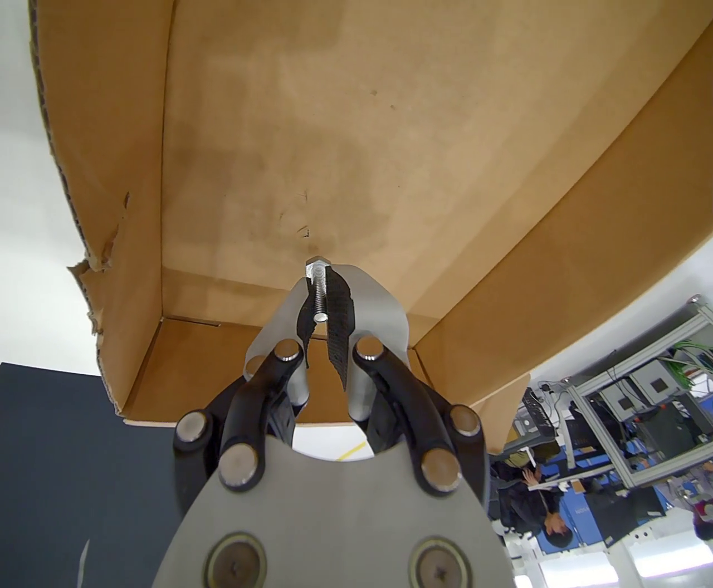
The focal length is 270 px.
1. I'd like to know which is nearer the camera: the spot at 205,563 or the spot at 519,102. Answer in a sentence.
Of the spot at 205,563 and the spot at 519,102, the shallower in depth is the spot at 205,563.
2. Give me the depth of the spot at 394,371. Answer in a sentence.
Measured from the camera, the spot at 394,371 is 80 mm away.
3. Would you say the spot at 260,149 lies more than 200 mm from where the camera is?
no
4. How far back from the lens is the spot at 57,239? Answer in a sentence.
From where the picture was taken, the spot at 57,239 is about 130 mm away.
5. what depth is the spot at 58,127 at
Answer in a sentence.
The spot at 58,127 is at a depth of 47 mm.
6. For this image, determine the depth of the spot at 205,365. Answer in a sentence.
Relative to the camera, the spot at 205,365 sits at a depth of 159 mm.
